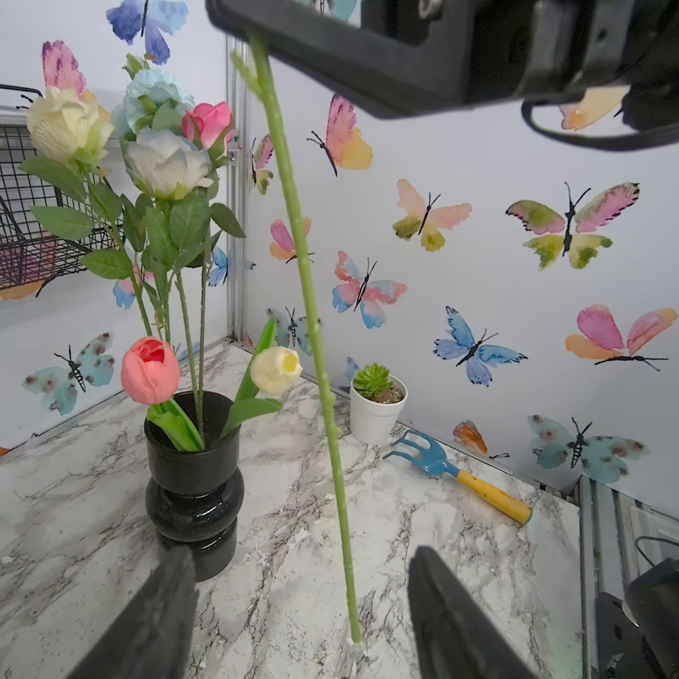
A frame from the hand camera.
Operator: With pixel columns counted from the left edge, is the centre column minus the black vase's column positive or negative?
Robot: positive
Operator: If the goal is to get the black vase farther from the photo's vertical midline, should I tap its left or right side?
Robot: right
